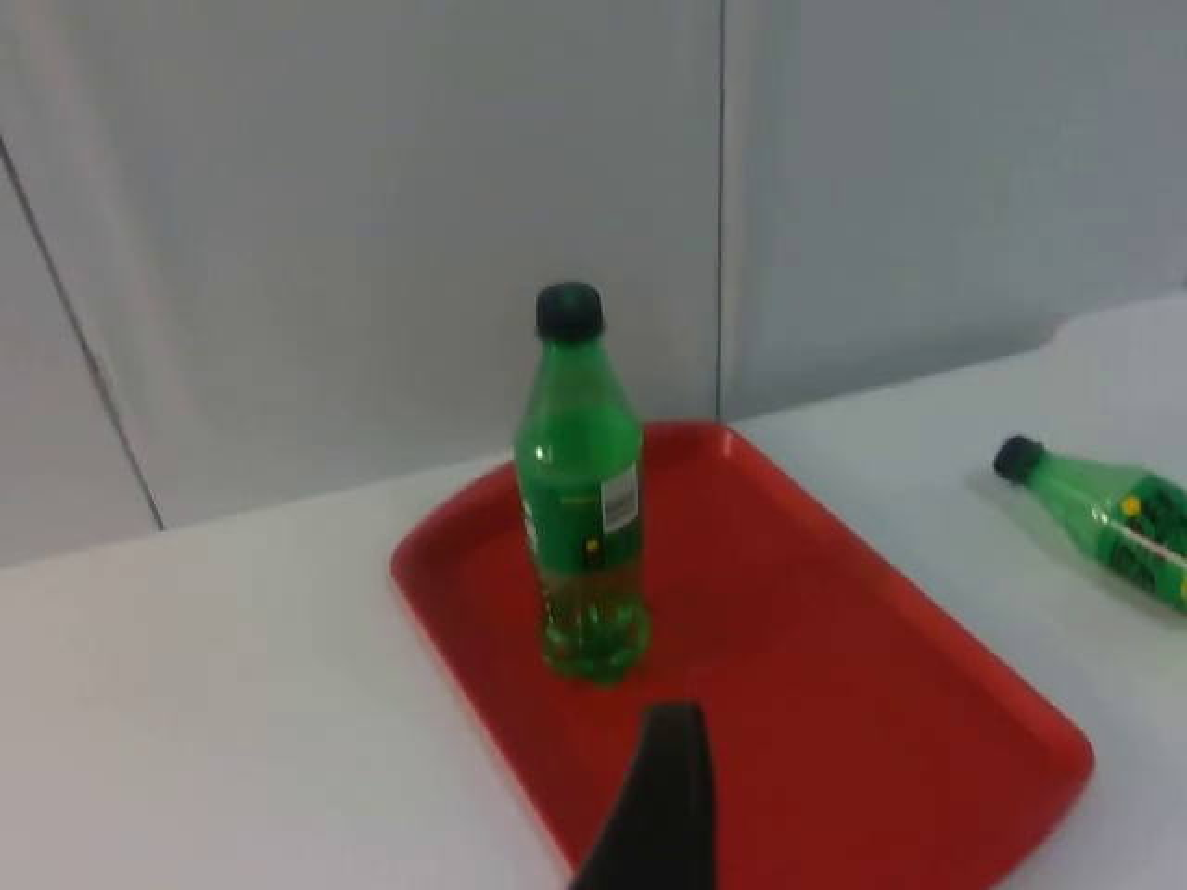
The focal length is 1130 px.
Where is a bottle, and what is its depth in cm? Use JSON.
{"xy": [579, 440], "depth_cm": 51.2}
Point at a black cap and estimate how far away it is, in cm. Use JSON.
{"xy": [566, 306], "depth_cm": 47.7}
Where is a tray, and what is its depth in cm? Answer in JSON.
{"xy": [887, 759], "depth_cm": 57.8}
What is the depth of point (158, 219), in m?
0.60
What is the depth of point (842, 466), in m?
0.77
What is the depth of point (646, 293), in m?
0.74
